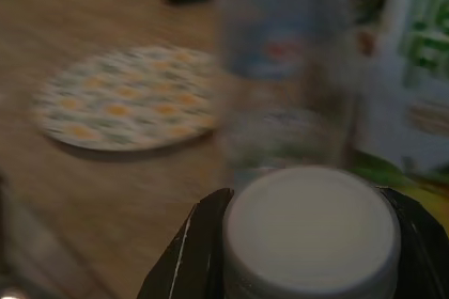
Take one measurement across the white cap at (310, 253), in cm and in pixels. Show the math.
Actual span ≈ 3.1 cm
Edges: (226, 253), (399, 253)
Span in the image = 399 − 226 = 173 px
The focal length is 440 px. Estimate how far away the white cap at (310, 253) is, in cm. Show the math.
Distance = focal length × actual span ÷ span in the image = 440 × 3.1 ÷ 173 = 7.9 cm
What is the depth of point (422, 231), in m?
0.081
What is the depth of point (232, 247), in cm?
7.8
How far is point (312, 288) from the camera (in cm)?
7.1
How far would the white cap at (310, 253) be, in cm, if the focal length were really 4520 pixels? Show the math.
Distance = focal length × actual span ÷ span in the image = 4520 × 3.1 ÷ 173 = 81.0 cm
